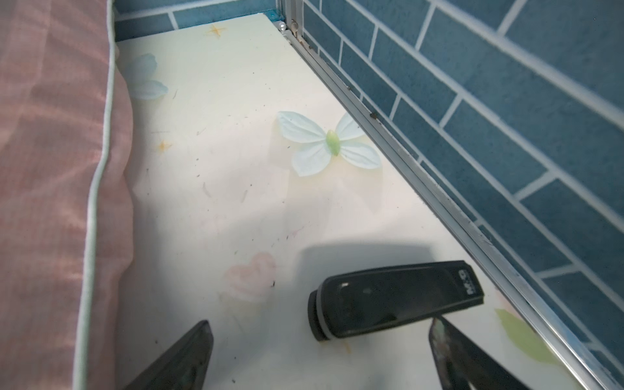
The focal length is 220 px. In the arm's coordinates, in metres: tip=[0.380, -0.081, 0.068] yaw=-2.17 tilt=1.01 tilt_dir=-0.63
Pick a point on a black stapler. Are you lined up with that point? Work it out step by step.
Black stapler: pixel (395, 297)
Where the gripper would land if it went straight down: (310, 330)
Error right in the picture ≈ 0.044 m
Error up in the picture ≈ 0.013 m
Picture right, in the arm's axes = (cos(yaw), sin(yaw)) = (cos(-2.17), sin(-2.17)) = (-0.564, -0.826)
Picture up, in the arm's axes = (-sin(yaw), cos(yaw)) = (0.826, -0.564)
Move = error right × picture right + error up × picture up = 0.044 × (-0.564, -0.826) + 0.013 × (0.826, -0.564) = (-0.014, -0.044) m
Goal = tip + move = (0.380, -0.081) + (-0.014, -0.044) = (0.366, -0.125) m
Distance to move = √((-0.014)² + (-0.044)²) = 0.046 m
Lined up (within 0.02 m)? 0.046 ≥ 0.02, so no
